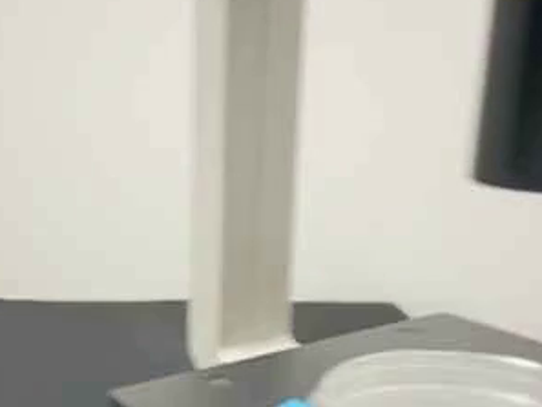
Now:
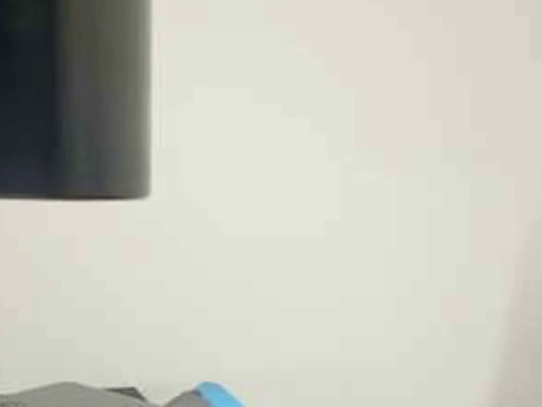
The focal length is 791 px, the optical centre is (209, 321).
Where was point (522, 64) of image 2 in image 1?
out of view
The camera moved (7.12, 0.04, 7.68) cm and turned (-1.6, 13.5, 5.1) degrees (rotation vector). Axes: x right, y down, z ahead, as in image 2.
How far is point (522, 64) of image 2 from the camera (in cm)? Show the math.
Same point in image 1: out of view, so can't triangulate
Depth ≈ 61.7 cm
